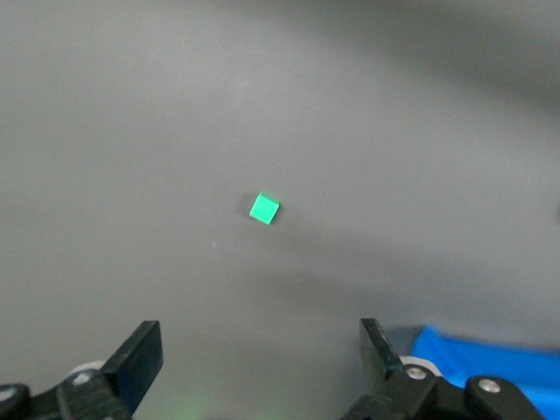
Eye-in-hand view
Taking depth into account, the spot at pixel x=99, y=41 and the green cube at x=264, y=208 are 0.367m apart.
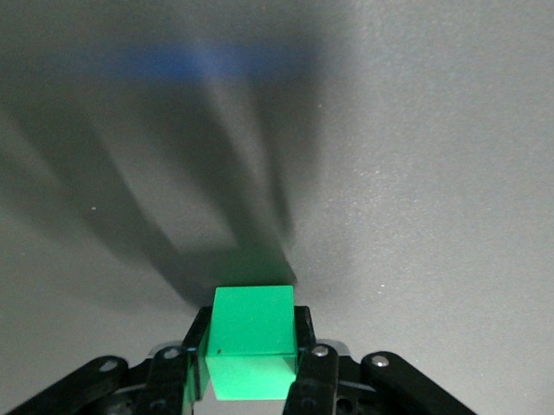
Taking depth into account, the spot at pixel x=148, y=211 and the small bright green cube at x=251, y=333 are 0.062m apart.
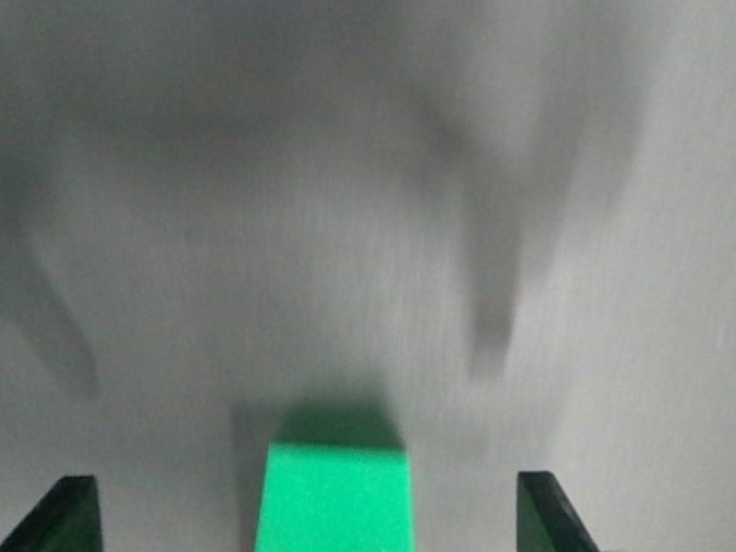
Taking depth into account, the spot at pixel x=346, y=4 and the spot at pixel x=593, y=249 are 0.073m apart.
